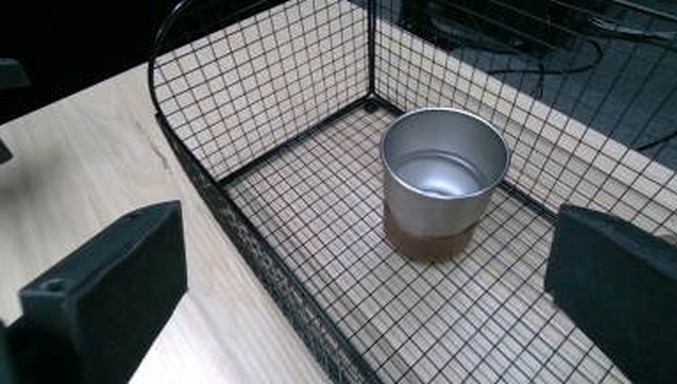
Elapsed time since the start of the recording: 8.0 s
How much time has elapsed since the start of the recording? The elapsed time is 8.0 s.
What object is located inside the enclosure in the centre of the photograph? A cup is inside the basket.
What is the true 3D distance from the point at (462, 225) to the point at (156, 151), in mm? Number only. 307
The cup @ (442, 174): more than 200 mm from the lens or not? Yes.
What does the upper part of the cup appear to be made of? The upper part of the cup appears to be made of metal.
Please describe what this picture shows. The picture shows a silver cup with a brown lower section standing in a black wire basket on a light wooden surface, with dark gripper fingers visible at both sides.
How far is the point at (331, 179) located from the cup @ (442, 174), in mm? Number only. 99
